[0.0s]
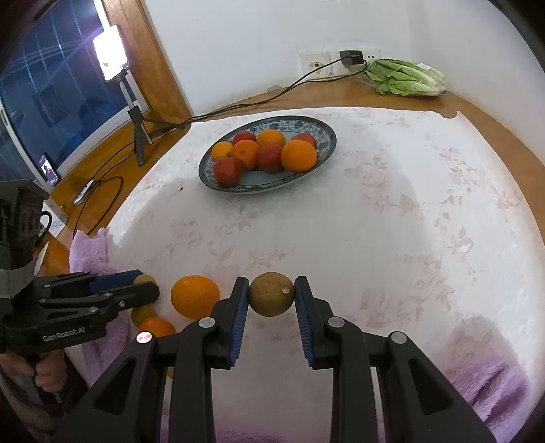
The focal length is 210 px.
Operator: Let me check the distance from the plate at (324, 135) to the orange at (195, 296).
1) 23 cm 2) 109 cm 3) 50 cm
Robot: 1
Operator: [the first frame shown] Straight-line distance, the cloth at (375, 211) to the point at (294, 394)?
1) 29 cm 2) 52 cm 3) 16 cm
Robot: 3
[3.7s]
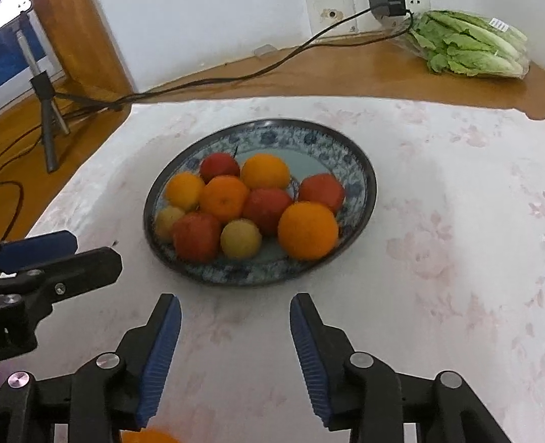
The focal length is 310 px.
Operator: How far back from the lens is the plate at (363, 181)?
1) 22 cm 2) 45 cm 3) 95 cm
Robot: 1
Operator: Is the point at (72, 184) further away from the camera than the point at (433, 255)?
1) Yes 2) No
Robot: 1
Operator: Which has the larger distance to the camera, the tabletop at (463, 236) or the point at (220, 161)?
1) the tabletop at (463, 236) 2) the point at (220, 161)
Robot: 2
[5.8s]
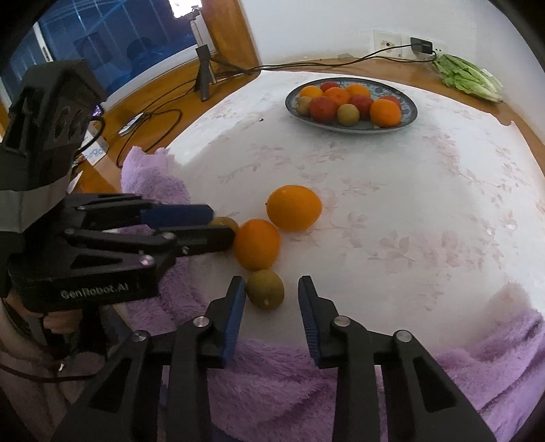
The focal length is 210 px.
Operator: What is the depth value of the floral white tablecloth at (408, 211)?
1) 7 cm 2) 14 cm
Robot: 2
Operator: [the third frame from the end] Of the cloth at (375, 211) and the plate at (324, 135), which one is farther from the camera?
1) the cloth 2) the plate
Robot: 2
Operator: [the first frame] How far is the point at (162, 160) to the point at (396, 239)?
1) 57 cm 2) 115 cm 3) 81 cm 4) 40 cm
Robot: 4
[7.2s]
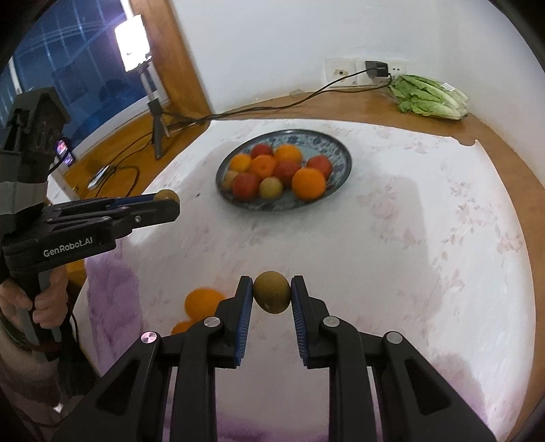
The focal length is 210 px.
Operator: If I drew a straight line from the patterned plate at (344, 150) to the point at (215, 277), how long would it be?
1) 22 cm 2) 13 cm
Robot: 1
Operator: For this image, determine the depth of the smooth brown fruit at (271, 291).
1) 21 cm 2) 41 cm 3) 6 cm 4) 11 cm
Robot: 4
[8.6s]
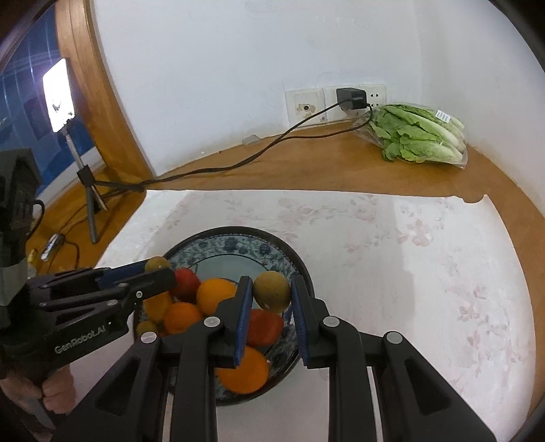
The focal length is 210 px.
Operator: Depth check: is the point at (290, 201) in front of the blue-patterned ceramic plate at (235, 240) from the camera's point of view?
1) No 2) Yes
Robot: 1
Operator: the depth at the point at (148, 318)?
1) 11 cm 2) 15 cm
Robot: 2
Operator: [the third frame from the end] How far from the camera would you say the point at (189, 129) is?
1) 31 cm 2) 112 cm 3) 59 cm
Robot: 1
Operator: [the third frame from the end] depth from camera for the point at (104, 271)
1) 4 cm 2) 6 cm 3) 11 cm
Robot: 2
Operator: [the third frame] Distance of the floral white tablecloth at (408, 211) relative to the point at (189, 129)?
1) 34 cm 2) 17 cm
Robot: 1
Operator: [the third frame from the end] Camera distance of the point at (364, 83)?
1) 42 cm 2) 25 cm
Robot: 2
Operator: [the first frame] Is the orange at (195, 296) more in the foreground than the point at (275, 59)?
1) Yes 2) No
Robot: 1
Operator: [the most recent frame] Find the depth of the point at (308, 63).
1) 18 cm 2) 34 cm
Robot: 2
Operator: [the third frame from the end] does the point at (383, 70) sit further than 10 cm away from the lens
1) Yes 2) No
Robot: 1
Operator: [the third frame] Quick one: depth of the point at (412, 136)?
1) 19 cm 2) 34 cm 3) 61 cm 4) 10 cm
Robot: 1
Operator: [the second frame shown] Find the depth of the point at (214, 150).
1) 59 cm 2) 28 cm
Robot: 2
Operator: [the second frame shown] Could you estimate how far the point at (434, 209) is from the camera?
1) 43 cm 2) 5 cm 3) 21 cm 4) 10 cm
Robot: 3
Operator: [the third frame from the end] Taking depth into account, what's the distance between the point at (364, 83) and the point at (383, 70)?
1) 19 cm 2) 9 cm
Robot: 1
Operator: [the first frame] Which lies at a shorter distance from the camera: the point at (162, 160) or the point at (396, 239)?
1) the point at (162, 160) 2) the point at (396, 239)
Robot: 2
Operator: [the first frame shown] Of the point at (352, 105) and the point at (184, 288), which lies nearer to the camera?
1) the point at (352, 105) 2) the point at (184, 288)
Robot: 2
